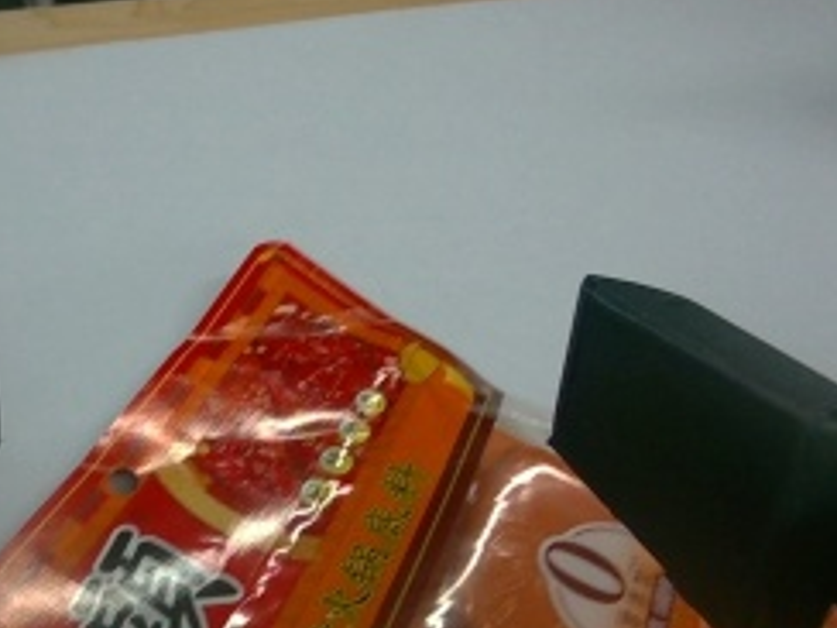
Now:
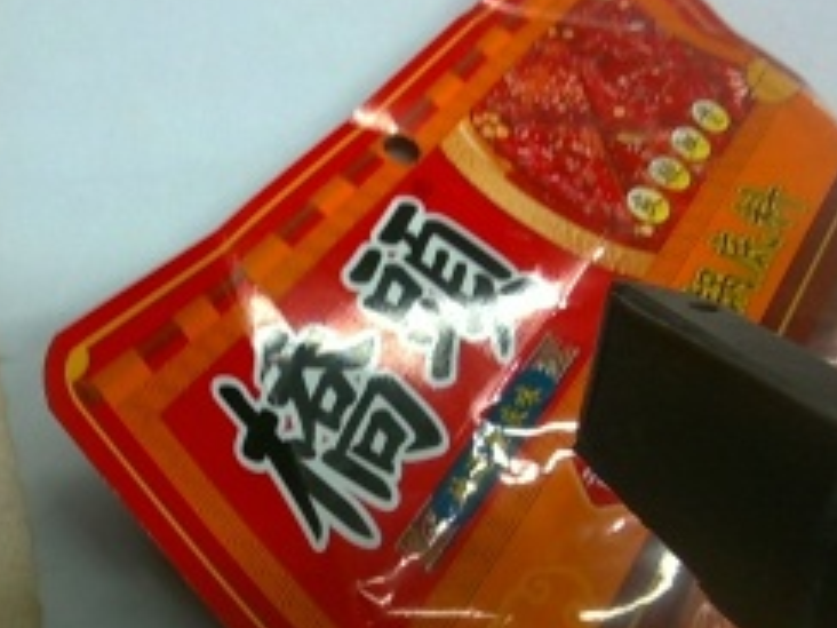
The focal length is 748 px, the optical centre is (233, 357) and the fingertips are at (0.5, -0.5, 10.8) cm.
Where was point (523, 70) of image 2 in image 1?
[222, 390]
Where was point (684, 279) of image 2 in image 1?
[341, 556]
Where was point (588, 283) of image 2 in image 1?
[267, 574]
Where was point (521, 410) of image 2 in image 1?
out of view
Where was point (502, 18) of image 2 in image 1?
[206, 348]
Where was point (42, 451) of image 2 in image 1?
out of view
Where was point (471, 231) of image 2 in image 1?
[175, 545]
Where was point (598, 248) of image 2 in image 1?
[276, 540]
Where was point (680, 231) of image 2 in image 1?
[342, 512]
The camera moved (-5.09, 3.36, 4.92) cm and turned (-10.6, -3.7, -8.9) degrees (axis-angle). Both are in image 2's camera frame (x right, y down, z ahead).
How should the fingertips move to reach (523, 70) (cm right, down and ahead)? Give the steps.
Same point in image 1: (222, 390)
Lens distortion: small
Without the rotation = (222, 390) rotated by (10.6, 3.7, 8.9) degrees = (276, 253)
Disparity in x = 276 − 523 = -247 px
Pixels from centre = 276 − 233 = 43 px
Depth = (focal length × move right − pixels from centre × move ahead) / disparity = (748 × (-5.09) − 43 × 4.92) / (-247) = (-3807.32 − 211.56) / (-247) = -4018.88 / (-247) = 16.3 cm
Right of the camera = (x − centre x) × depth / focal length = (523 − 233) × 16.3 / 748 = 6.3 cm
Down from the camera = (y − centre y) × depth / focal length = (70 − 357) × 16.3 / 748 = -6.3 cm
Offset = (right, down, depth) − fingertips = (6.3, -6.3, 16.3) − (0.5, -0.5, 10.8) = (5.8, -5.8, 5.5) cm
Between the fingers? no
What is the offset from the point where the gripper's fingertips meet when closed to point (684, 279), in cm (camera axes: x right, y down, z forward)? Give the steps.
Same point in image 1: (341, 556)
Lens distortion: small
Without the rotation = (341, 556) rotated by (10.6, 3.7, 8.9) degrees = (365, 432)
Disparity in x = 365 − 684 = -319 px
Pixels from centre = 365 − 233 = 132 px
Depth = (focal length × move right − pixels from centre × move ahead) / disparity = (748 × (-5.09) − 132 × 4.92) / (-319) = (-3807.32 − 649.44) / (-319) = -4456.76 / (-319) = 14.0 cm
Right of the camera = (x − centre x) × depth / focal length = (684 − 233) × 14.0 / 748 = 8.4 cm
Down from the camera = (y − centre y) × depth / focal length = (279 − 357) × 14.0 / 748 = -1.5 cm
Offset = (right, down, depth) − fingertips = (8.4, -1.5, 14.0) − (0.5, -0.5, 10.8) = (7.9, -1.0, 3.2) cm
Between the fingers? no
